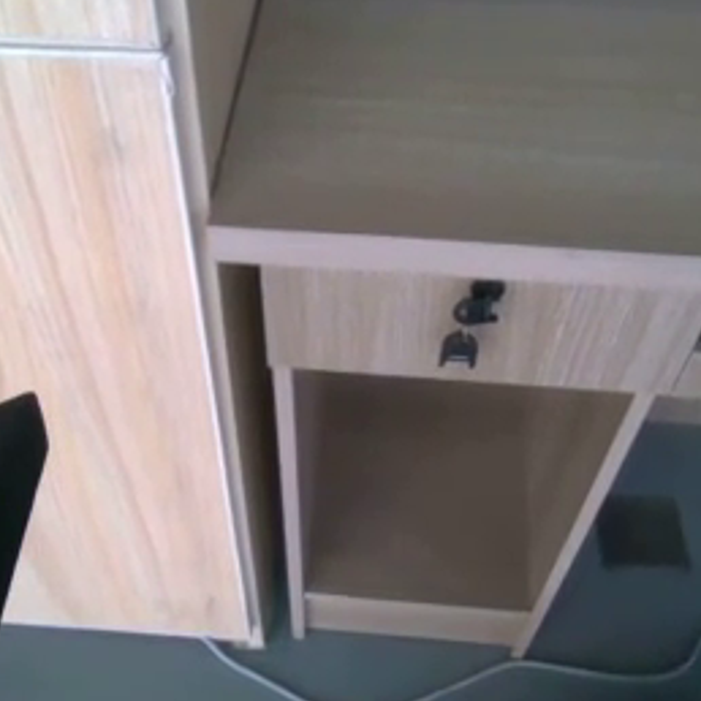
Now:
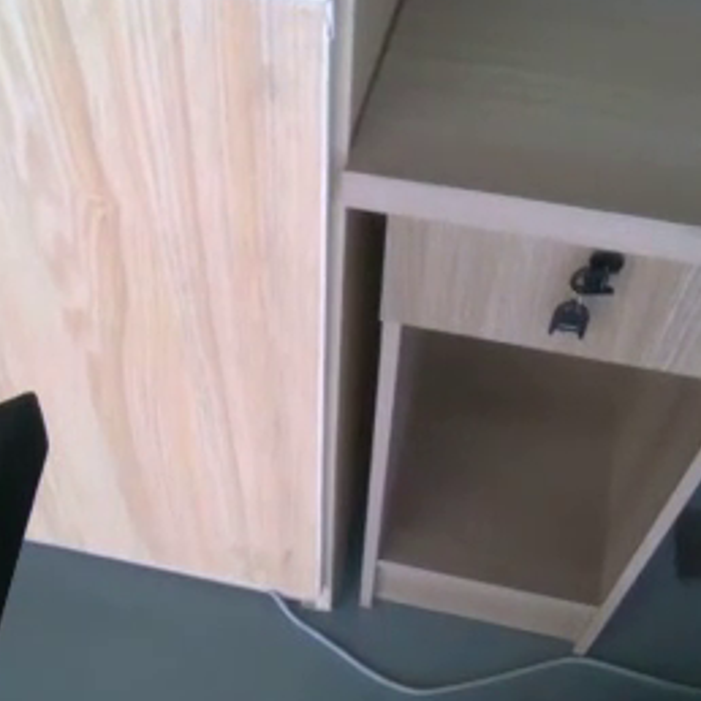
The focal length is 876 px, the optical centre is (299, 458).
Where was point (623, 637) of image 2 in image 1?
[557, 634]
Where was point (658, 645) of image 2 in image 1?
[592, 638]
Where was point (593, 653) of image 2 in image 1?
[531, 655]
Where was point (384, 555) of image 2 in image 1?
[310, 588]
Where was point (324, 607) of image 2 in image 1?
[257, 644]
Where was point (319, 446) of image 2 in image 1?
[225, 496]
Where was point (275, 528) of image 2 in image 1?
[193, 577]
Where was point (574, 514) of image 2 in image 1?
[495, 521]
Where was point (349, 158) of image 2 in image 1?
[211, 212]
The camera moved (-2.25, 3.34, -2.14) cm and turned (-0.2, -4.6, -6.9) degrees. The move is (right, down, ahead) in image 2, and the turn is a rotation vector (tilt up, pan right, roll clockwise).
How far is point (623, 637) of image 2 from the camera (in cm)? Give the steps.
Match in image 1: (557, 634)
Lens distortion: small
With the camera's turn undone = (557, 634) rotated by (0.2, 4.6, 6.9) degrees = (611, 670)
Disparity in y = 670 - 637 = 33 px
Pixels from centre = 670 - 458 = 212 px
Depth = (focal length * move down - pixels from centre * move ahead) / disparity = (876 * 3.34 - 212 * (-2.14)) / 33 = (2925.84 - (-453.68)) / 33 = 3379.52 / 33 = 102.4 cm
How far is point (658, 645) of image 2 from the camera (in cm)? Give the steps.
Match in image 1: (592, 638)
Lens distortion: small
With the camera's turn undone = (592, 638) rotated by (0.2, 4.6, 6.9) degrees = (647, 679)
Disparity in y = 679 - 645 = 34 px
Pixels from centre = 679 - 458 = 221 px
Depth = (focal length * move down - pixels from centre * move ahead) / disparity = (876 * 3.34 - 221 * (-2.14)) / 34 = (2925.84 - (-472.94)) / 34 = 3398.78 / 34 = 100.0 cm
